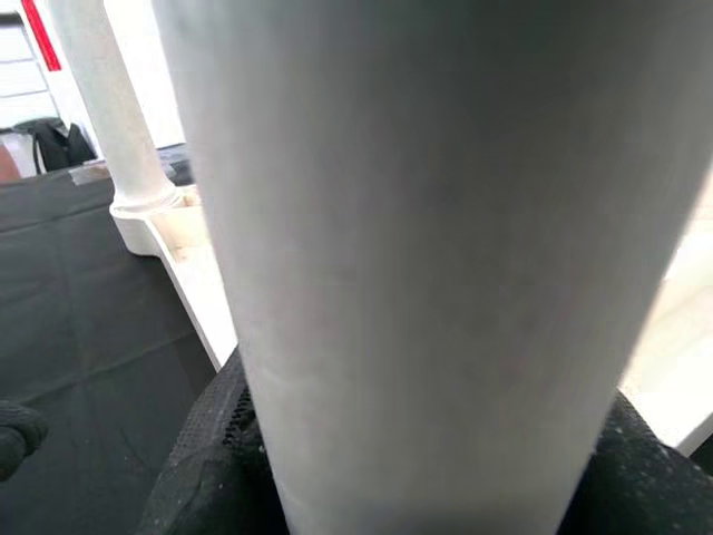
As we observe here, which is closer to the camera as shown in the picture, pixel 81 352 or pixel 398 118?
pixel 398 118

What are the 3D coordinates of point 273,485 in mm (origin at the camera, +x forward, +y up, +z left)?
(63, -31, 12)

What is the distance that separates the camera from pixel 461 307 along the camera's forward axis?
0.046 metres

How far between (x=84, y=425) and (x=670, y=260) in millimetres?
257

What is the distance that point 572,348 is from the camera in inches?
1.94

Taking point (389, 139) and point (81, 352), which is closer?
point (389, 139)

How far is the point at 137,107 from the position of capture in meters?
0.365

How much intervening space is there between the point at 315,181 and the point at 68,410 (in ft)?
0.837

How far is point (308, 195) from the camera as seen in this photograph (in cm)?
4.3

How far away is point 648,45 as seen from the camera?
3.5cm

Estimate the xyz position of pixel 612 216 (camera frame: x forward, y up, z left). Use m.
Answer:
(0.042, 0.004, -0.024)

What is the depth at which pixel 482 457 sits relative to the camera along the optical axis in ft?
0.184

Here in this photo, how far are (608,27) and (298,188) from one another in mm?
28

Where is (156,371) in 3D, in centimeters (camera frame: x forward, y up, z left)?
(25.7, -6.2, 11.4)

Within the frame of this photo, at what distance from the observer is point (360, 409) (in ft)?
0.175

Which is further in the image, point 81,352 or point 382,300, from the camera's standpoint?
point 81,352

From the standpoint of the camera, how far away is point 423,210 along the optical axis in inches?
1.64

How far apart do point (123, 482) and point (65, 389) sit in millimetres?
88

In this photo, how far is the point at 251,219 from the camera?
0.046 metres
